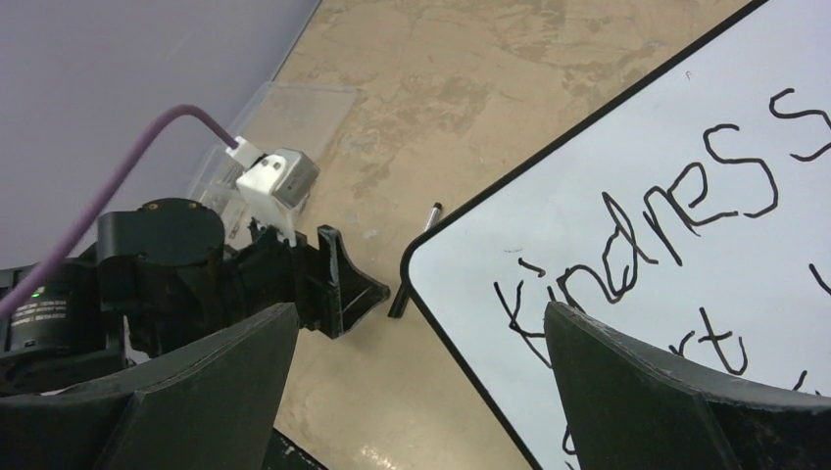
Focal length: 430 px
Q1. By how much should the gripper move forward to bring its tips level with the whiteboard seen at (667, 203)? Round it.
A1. About 11 cm, forward only.

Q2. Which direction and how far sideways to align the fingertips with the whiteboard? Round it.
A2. 15 cm right, more or less.

